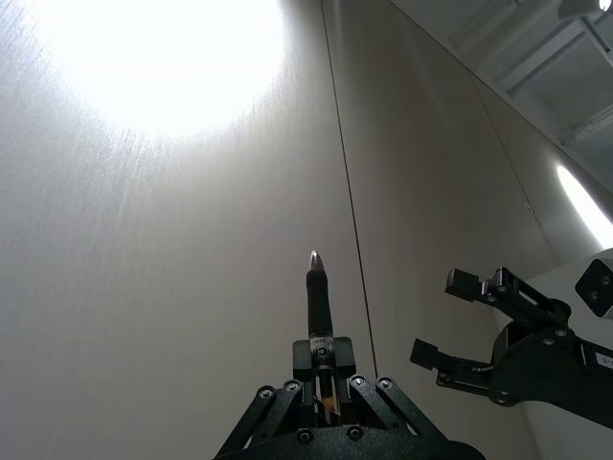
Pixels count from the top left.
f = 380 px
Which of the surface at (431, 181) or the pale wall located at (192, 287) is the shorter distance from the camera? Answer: pale wall located at (192, 287)
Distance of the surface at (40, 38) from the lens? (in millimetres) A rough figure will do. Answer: 518
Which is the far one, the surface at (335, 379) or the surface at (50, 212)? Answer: surface at (50, 212)
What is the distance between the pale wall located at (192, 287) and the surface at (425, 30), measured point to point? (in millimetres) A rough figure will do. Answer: 1850
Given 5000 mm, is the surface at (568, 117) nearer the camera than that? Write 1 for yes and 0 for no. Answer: 1
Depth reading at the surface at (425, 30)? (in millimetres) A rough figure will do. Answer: 1831
